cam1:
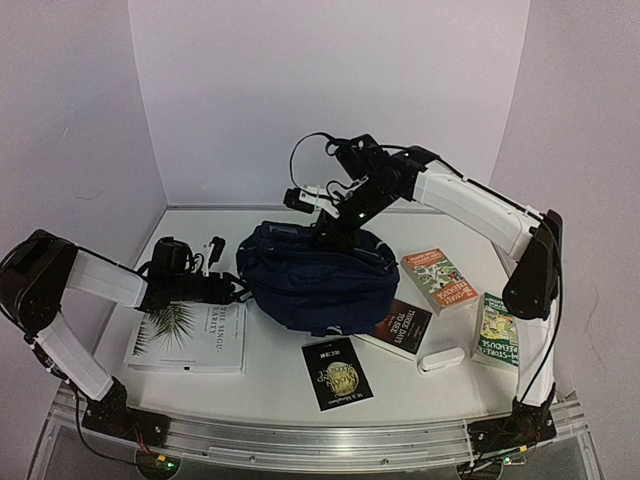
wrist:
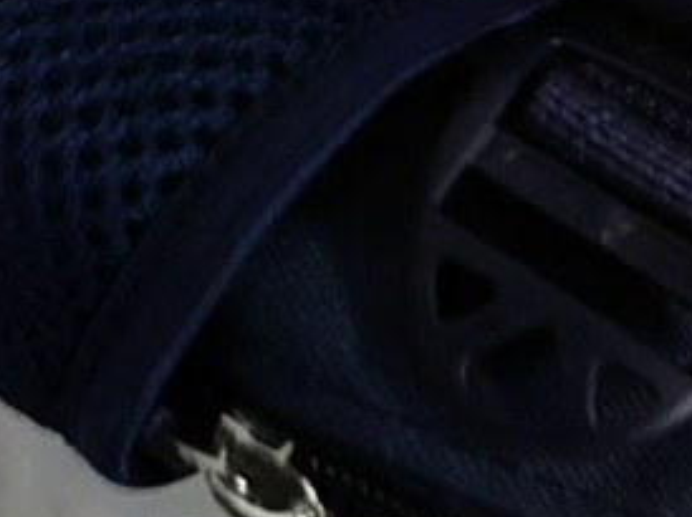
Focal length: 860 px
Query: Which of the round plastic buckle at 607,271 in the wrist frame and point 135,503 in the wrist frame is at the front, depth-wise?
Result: the round plastic buckle at 607,271 in the wrist frame
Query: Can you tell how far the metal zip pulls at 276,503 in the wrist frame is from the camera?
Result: 3.1 in
